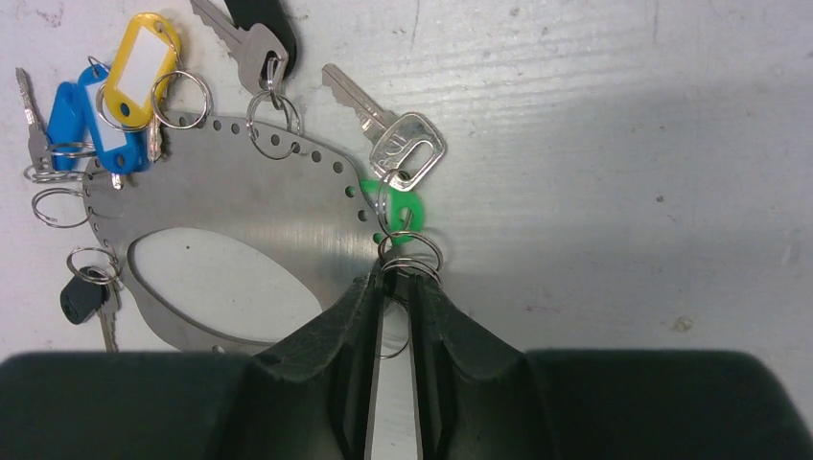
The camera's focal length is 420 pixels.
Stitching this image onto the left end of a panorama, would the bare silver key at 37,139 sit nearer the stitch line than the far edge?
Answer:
No.
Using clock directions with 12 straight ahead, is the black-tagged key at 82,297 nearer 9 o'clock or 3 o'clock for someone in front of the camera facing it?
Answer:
3 o'clock.
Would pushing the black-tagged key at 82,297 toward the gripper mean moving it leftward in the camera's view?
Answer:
No.
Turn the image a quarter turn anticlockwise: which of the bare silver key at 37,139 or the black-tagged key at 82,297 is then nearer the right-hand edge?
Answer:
The black-tagged key.
